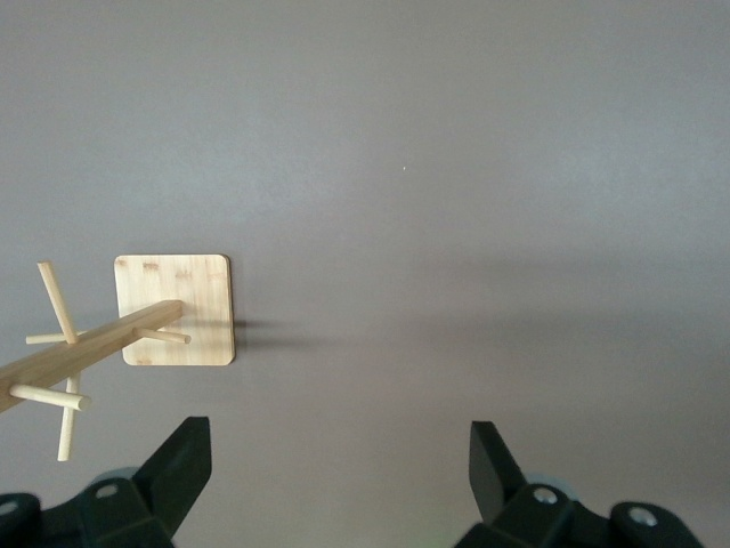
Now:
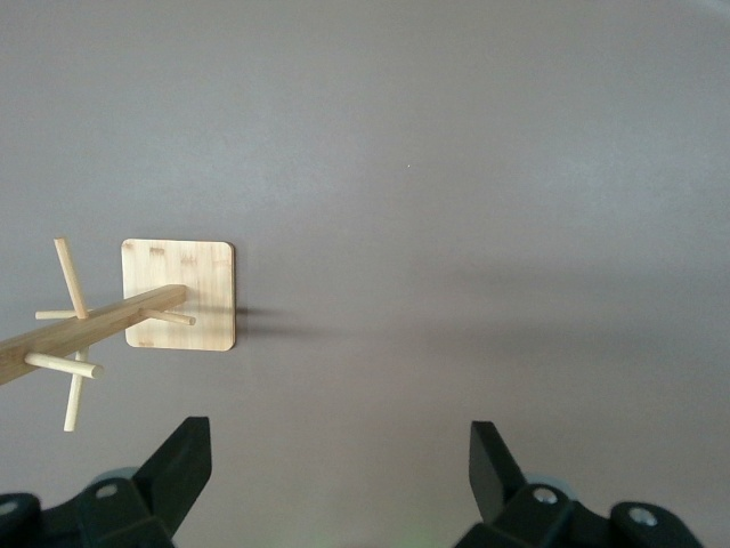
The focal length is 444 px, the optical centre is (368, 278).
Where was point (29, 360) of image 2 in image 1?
[14, 392]
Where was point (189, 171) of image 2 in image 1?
[180, 183]
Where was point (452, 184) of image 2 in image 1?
[450, 185]
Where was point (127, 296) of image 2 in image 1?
[122, 314]
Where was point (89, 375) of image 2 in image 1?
[76, 407]
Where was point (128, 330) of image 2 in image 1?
[125, 349]
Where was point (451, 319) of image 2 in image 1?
[454, 323]
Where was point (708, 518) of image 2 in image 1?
[729, 517]
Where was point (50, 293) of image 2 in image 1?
[46, 314]
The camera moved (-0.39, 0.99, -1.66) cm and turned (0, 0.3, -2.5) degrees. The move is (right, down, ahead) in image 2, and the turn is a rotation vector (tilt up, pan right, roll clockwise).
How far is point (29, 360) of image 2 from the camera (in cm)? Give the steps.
Same point in image 1: (14, 392)
Lens distortion: small
Without the rotation = (14, 392) rotated by (0, -0.3, 2.5) degrees = (6, 377)
Disparity in x = 6 - 29 = -23 px
Pixels from centre = 6 - 368 = -362 px
Depth = (focal length · move right - pixels from centre · move ahead) / disparity = (444 · (-0.39) - (-362) · (-1.66)) / (-23) = (-173.16 - 600.92) / (-23) = -774.08 / (-23) = 33.7 cm
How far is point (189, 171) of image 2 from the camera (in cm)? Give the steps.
Same point in image 1: (180, 183)
Lens distortion: small
Without the rotation = (180, 183) rotated by (0, -0.3, 2.5) degrees = (182, 175)
Disparity in x = 182 - 189 = -7 px, too small to triangulate
Depth by eye ≈ 62.0 cm
